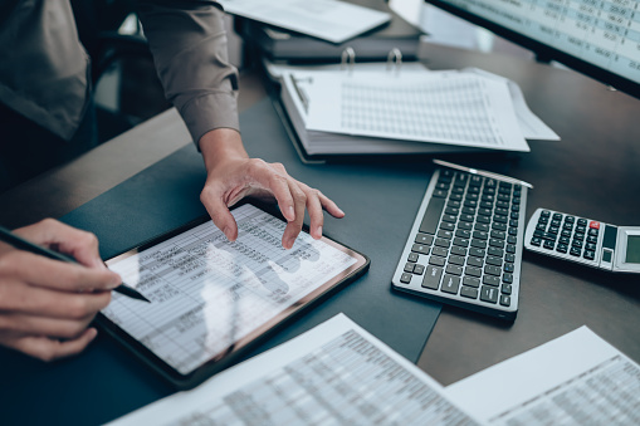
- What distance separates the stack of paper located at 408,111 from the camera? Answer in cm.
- about 80.7 cm
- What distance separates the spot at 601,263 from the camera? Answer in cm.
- about 62.0 cm
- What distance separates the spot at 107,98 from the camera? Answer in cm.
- about 108.4 cm
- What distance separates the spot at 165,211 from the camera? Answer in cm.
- about 66.3 cm
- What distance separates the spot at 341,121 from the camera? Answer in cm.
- about 76.9 cm
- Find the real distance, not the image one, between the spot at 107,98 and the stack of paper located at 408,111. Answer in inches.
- about 19.9 in
